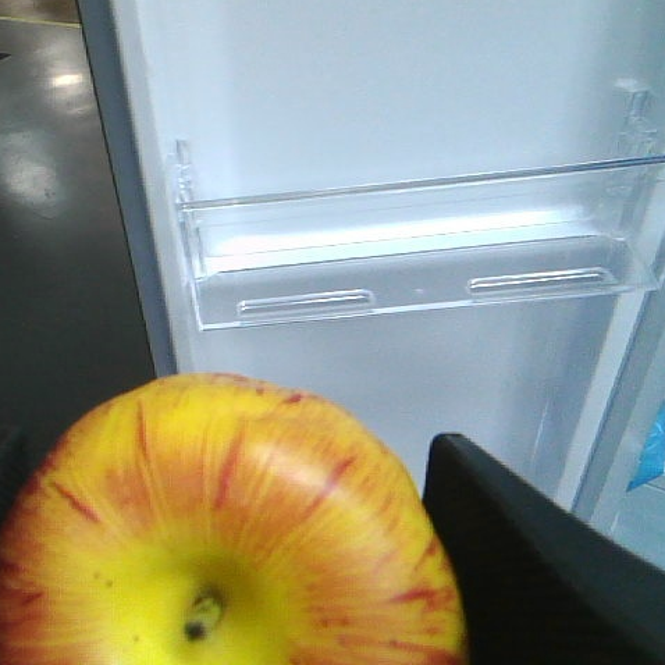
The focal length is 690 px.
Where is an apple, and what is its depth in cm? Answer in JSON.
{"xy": [216, 519], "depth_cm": 8.6}
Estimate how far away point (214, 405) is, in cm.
9.4
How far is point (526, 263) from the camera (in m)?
0.42
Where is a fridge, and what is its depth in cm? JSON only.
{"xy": [398, 205], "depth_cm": 43.0}
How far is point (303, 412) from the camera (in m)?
0.10
